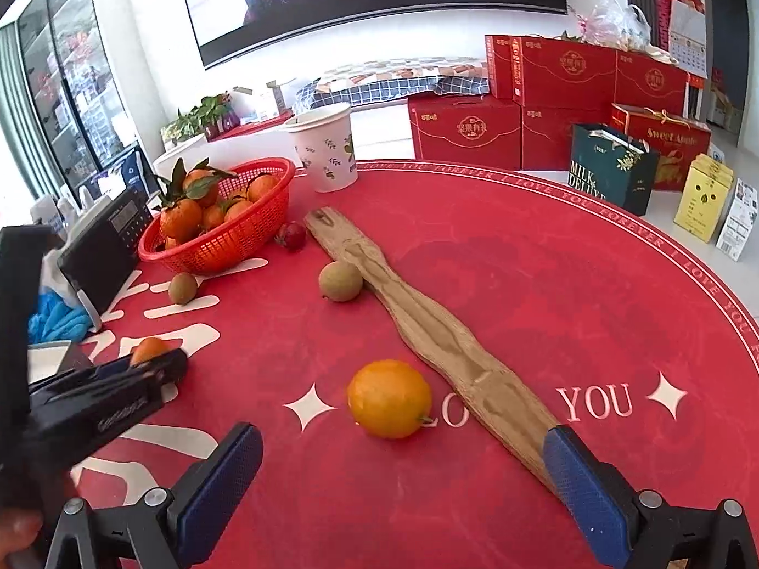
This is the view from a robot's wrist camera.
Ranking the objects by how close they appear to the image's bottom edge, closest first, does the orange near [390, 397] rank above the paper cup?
Yes.
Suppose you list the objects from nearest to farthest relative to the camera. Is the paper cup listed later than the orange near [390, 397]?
Yes.
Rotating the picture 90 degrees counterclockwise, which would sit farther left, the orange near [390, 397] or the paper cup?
The paper cup.
